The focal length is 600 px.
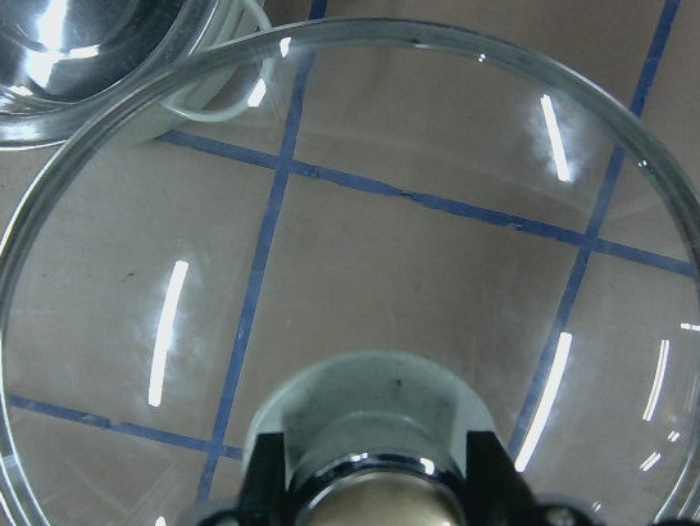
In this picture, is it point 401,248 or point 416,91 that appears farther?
point 401,248

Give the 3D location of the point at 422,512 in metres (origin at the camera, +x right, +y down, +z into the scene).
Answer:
(0.016, 0.054, 0.132)

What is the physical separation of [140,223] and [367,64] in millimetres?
201

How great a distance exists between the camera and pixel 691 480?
0.203 meters

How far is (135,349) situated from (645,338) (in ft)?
1.301

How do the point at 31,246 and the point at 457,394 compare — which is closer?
the point at 457,394

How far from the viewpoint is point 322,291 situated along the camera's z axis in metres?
0.454

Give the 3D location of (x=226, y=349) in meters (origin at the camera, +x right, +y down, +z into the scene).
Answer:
(-0.096, 0.067, 0.462)

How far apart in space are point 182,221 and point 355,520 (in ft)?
1.122

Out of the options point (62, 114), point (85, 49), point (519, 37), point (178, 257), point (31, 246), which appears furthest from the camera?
point (178, 257)

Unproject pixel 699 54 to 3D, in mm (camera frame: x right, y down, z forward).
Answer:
(245, -146, 421)

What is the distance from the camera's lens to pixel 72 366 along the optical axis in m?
0.461

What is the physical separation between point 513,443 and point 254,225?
271mm

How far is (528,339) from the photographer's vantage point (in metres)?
0.469

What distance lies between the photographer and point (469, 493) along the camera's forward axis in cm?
14.5

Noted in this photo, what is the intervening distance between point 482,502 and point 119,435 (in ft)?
1.343

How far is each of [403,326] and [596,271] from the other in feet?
0.497

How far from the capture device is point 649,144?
0.631 ft

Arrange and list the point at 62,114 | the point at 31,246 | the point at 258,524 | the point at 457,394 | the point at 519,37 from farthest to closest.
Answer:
1. the point at 519,37
2. the point at 62,114
3. the point at 31,246
4. the point at 457,394
5. the point at 258,524

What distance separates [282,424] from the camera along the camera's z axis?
0.507 ft

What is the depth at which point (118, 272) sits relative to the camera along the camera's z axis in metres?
0.444

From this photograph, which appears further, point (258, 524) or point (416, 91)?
point (416, 91)

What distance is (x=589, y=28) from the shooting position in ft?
1.356
